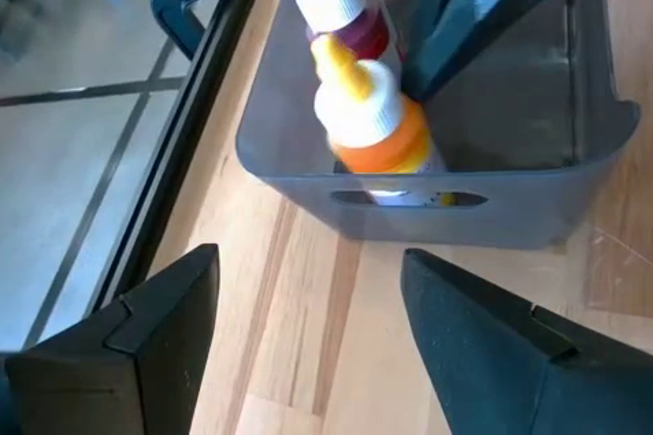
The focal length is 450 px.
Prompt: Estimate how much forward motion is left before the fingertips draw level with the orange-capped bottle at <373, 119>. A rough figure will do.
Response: 5 cm

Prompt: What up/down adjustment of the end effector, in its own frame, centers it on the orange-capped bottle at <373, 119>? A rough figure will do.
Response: 3 cm up

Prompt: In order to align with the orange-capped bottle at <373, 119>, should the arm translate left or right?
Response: right

